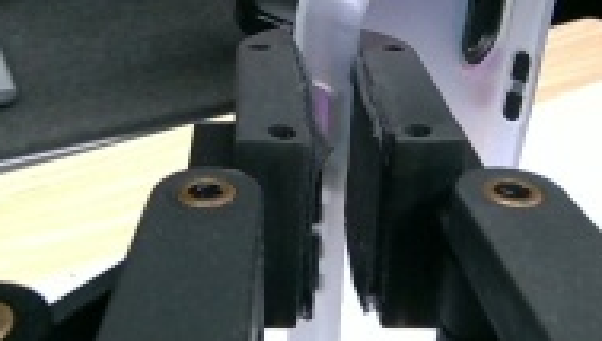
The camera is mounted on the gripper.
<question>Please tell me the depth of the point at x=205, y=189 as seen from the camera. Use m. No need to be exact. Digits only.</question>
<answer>0.08</answer>
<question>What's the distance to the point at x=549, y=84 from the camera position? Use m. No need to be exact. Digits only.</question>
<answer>0.58</answer>
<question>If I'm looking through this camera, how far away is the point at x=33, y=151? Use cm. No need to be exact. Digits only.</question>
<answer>130</answer>
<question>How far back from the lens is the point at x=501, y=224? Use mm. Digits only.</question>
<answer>70</answer>
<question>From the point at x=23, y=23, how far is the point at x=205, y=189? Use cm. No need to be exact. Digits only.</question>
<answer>166</answer>
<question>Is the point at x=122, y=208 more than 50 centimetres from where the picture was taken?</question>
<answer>Nope.</answer>
